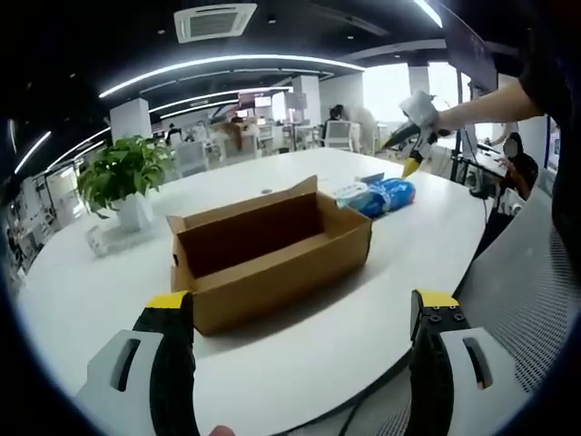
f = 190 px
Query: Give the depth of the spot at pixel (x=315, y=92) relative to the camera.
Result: ~5753 mm
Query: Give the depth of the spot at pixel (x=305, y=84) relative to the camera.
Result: ~5518 mm
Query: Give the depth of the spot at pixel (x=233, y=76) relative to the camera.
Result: ~4565 mm
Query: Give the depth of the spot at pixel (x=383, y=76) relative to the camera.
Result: ~4227 mm
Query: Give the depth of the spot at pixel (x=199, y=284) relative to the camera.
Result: ~289 mm
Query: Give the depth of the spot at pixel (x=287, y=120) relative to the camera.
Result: ~3879 mm
